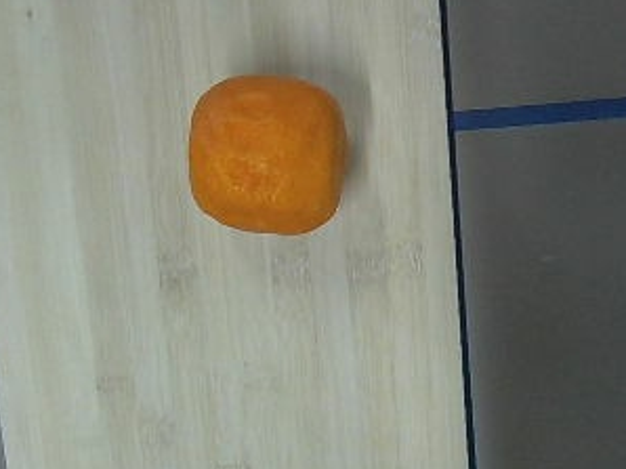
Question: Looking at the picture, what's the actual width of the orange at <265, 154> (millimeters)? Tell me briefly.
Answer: The real-world width of the orange at <265, 154> is close to 70 mm.

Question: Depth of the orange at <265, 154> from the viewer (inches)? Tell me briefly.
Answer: The camera sees the orange at <265, 154> at a depth of 16.4 in.

